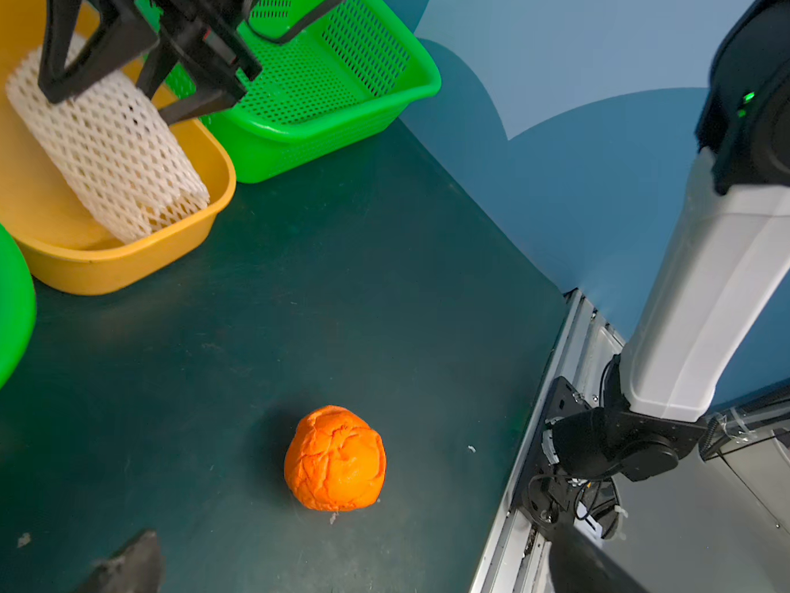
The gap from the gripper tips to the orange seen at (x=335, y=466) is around 16.3 cm.
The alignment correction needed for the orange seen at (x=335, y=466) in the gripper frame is 1.5 cm left and 11.2 cm down.
